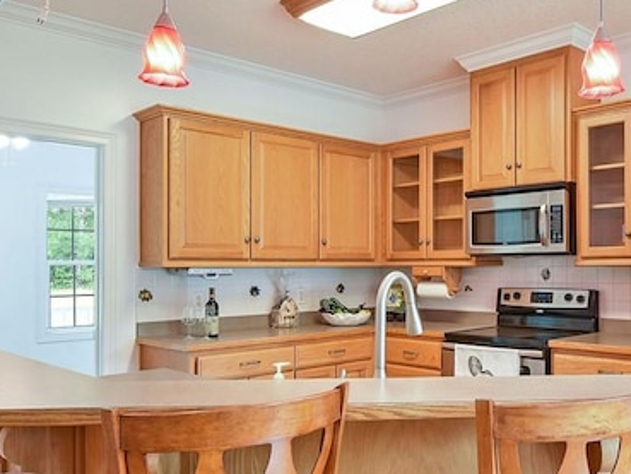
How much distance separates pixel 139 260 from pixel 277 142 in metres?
1.08

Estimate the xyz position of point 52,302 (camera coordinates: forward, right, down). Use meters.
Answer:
(6.93, -2.58, 0.65)

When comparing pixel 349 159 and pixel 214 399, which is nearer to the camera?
pixel 214 399

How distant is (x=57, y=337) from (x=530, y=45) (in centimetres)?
533

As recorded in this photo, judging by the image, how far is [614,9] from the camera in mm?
3264

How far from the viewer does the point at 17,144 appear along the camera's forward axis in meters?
6.73

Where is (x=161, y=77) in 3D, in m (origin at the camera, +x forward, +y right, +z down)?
(2.08, -0.45, -0.47)

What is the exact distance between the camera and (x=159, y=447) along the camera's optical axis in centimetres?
106

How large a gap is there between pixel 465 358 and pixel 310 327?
114cm

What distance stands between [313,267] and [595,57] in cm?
287

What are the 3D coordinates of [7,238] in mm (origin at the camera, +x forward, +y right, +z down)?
(6759, -2916, 24)

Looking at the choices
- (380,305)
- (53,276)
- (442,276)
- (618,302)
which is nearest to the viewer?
(380,305)

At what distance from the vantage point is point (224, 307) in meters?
4.28

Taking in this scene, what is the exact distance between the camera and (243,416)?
108 cm

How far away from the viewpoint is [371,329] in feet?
14.4

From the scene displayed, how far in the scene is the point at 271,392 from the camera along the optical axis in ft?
4.71

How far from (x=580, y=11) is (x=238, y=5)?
1709mm

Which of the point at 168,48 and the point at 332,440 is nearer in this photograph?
the point at 332,440

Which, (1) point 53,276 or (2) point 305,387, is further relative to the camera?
(1) point 53,276

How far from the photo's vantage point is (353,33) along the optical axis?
3369 mm

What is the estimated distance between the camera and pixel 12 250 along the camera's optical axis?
6.78 meters

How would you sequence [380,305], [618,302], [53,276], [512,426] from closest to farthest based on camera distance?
[512,426], [380,305], [618,302], [53,276]

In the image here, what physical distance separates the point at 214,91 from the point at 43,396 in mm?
3128
